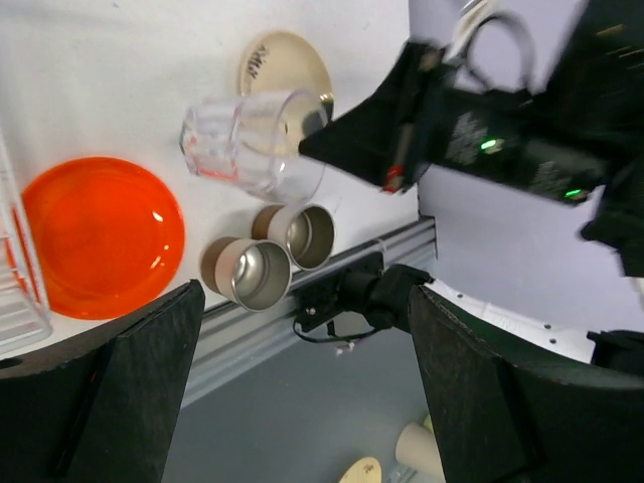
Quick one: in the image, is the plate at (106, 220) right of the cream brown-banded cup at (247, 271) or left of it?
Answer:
left
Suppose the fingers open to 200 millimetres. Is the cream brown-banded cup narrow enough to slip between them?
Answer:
Yep
